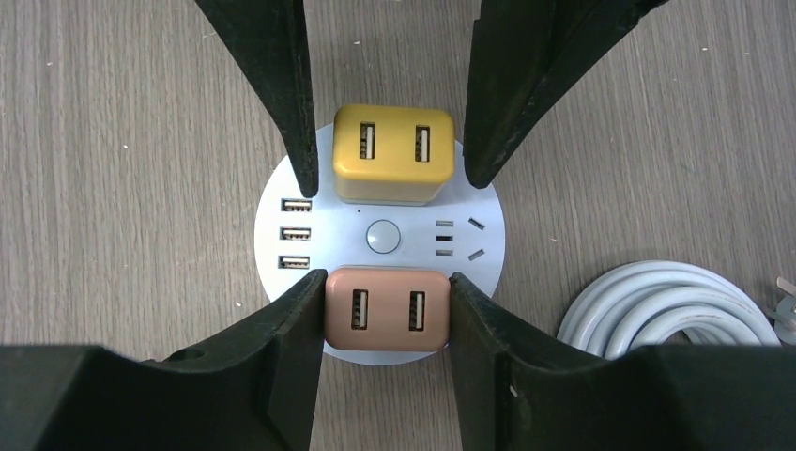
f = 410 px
The image puts the yellow plug seen at [393, 141] at a depth of 13 cm.
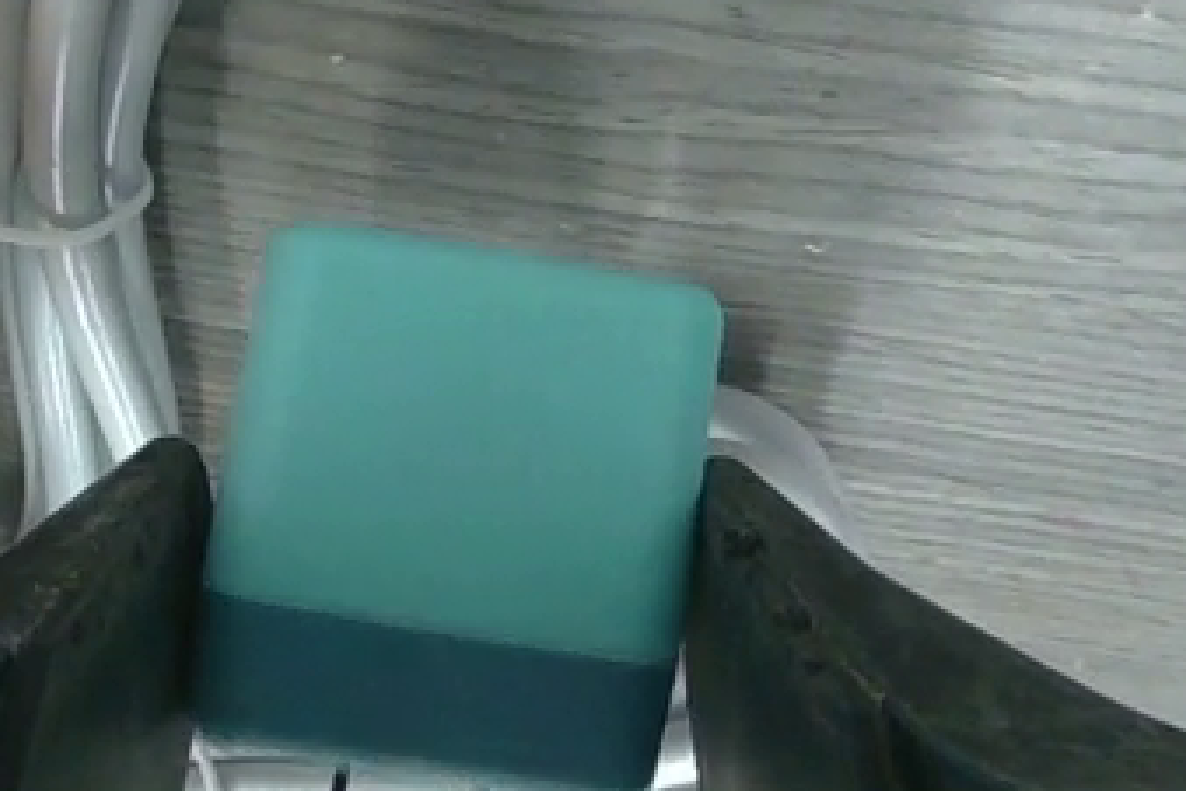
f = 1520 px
The image puts the teal plug seen at [456, 509] at a depth of 12 cm.
